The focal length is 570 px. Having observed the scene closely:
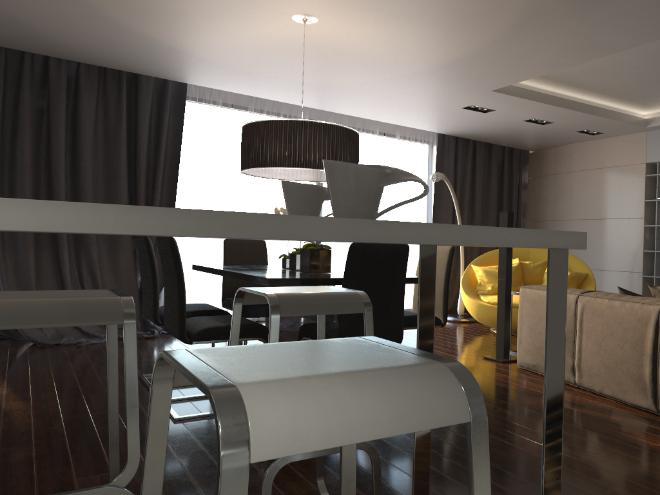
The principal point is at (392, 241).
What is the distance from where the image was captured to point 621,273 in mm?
7464

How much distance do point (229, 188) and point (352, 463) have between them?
575 centimetres

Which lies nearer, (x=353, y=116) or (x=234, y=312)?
(x=234, y=312)

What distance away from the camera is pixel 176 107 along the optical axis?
19.3ft

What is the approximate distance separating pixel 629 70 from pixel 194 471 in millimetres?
5059

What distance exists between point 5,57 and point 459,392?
18.9 ft

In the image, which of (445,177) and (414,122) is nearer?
(445,177)

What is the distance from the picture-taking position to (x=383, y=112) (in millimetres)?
6630

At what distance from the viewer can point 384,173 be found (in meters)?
1.15

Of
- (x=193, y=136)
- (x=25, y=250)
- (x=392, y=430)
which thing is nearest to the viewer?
(x=392, y=430)

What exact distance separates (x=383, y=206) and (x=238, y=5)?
4289 mm

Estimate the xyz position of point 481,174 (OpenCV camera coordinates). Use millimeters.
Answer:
(1316, -1000, 8401)

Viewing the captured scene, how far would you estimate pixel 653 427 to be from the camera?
3.11 metres

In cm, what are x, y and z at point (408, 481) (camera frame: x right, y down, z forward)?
(6, 97, 229)

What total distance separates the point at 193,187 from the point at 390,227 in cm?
554

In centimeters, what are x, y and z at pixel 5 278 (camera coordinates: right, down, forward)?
(-331, 32, 486)

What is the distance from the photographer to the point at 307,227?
0.93 meters

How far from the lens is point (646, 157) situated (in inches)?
284

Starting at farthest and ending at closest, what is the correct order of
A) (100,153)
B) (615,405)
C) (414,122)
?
(414,122), (100,153), (615,405)

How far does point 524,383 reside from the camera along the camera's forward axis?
4021 millimetres

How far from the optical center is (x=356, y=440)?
0.63m

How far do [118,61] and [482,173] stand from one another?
5108 mm
